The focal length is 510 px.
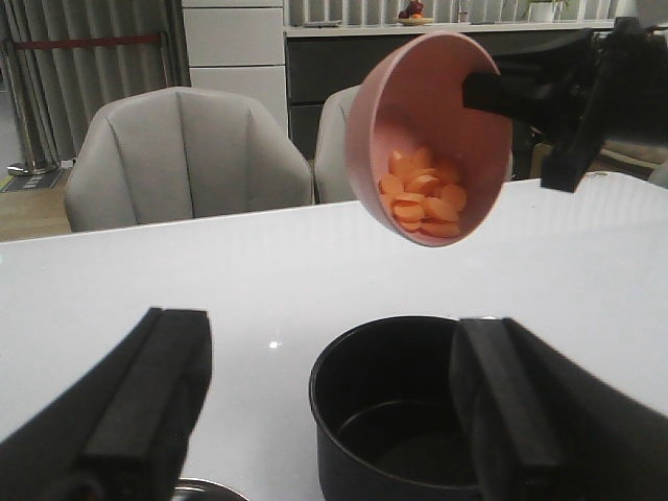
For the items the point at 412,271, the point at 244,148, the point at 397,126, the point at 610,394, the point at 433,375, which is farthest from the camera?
the point at 244,148

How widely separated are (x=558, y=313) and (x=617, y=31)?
38.5 centimetres

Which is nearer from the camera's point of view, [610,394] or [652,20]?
[610,394]

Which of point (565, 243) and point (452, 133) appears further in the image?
point (565, 243)

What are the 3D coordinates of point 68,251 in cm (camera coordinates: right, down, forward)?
(-39.8, 3.5, 77.0)

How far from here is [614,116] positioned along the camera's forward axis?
28.2cm

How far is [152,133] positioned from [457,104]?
84.8 centimetres

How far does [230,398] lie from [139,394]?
427mm

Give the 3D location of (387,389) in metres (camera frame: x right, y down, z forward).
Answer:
(0.047, 0.145, 0.459)

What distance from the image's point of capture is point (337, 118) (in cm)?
116.4

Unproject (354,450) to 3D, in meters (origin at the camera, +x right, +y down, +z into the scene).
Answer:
(0.016, 0.180, 0.415)

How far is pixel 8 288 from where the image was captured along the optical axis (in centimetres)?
66.9

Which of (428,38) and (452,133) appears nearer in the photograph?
(428,38)

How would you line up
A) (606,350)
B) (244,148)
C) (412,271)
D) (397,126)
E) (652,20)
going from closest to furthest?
1. (652,20)
2. (397,126)
3. (606,350)
4. (412,271)
5. (244,148)

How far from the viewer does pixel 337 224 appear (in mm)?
858

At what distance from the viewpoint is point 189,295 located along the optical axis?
649mm

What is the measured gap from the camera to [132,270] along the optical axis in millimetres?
712

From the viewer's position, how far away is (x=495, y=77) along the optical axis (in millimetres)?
321

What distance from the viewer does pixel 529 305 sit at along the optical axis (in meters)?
0.619

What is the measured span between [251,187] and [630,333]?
2.518ft

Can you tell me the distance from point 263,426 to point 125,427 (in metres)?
0.402

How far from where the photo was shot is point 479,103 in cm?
33.0

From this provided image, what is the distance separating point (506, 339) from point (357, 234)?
724 millimetres
